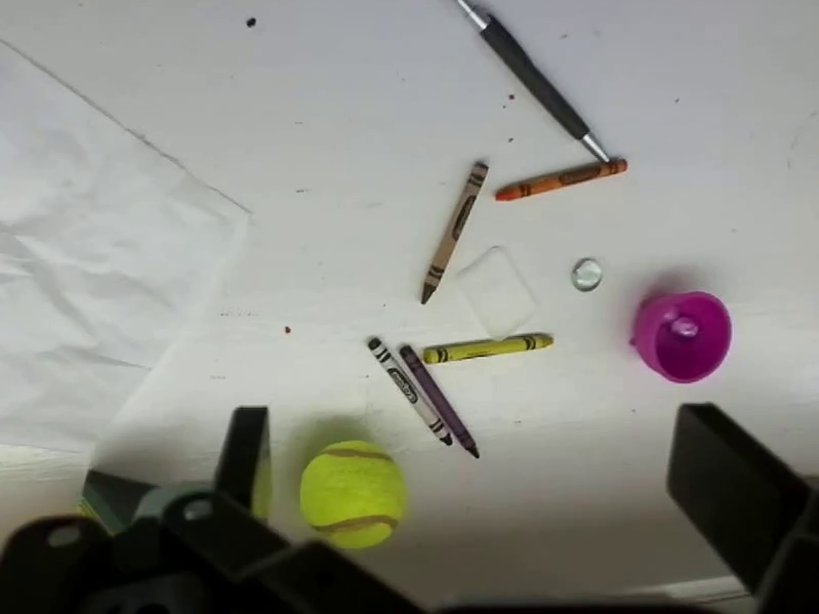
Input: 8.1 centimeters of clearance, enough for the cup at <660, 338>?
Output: yes
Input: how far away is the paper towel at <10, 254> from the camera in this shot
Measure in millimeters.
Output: 407
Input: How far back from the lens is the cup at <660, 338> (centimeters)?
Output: 51.2
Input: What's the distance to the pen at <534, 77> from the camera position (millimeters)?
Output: 451
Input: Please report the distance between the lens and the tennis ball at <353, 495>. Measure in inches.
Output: 16.6
